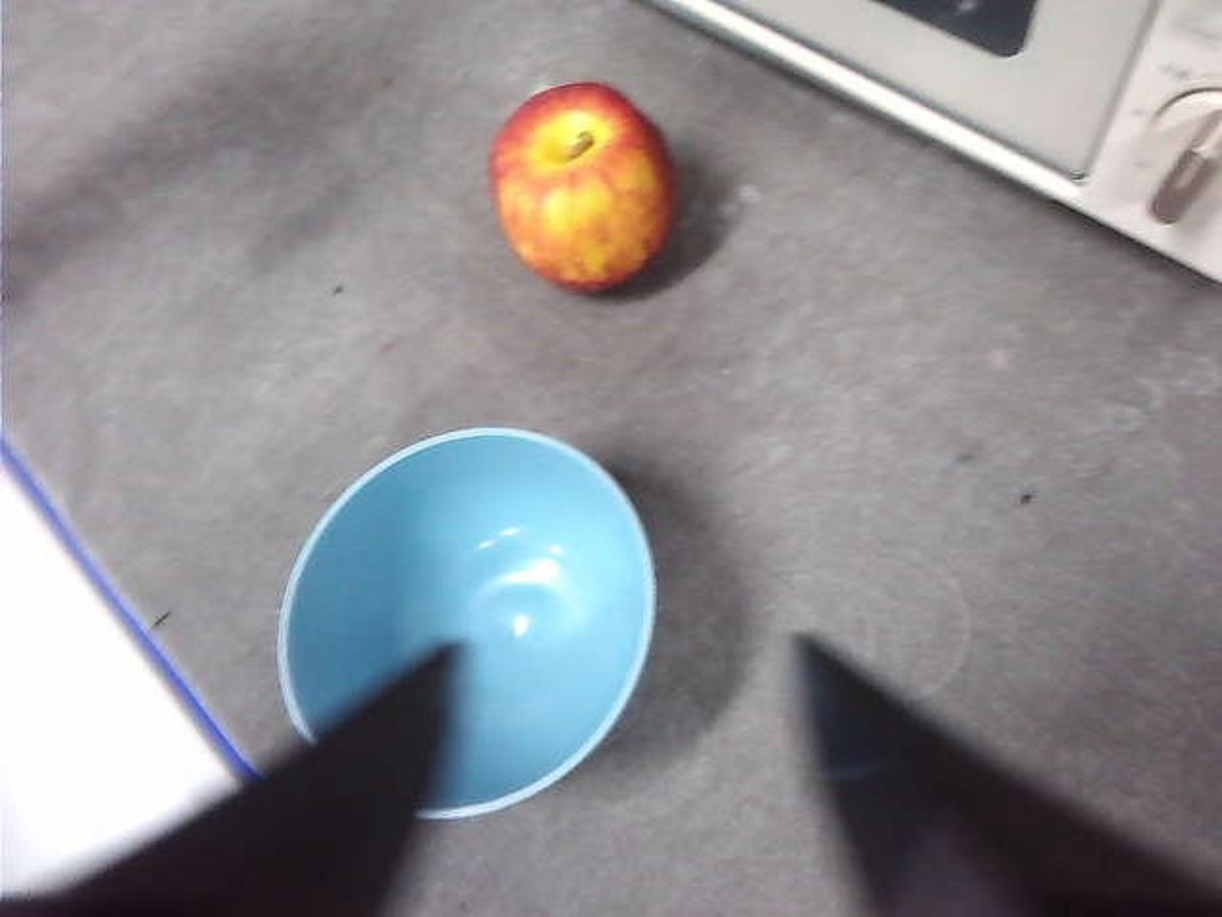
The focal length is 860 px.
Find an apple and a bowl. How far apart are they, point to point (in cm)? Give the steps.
Apple: pixel (583, 172), depth ≈ 31.3 cm
Bowl: pixel (489, 543), depth ≈ 32.1 cm
Difference across the image ≈ 14.0 cm
Depth difference = 32.1 - 31.3 = 0.8 cm
Total distance = √(difference across the image² + depth difference²) = √(14.0² + 0.8²) = 14.0 cm
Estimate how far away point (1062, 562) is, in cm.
28.8
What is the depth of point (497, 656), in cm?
31.1
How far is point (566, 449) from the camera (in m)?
0.27
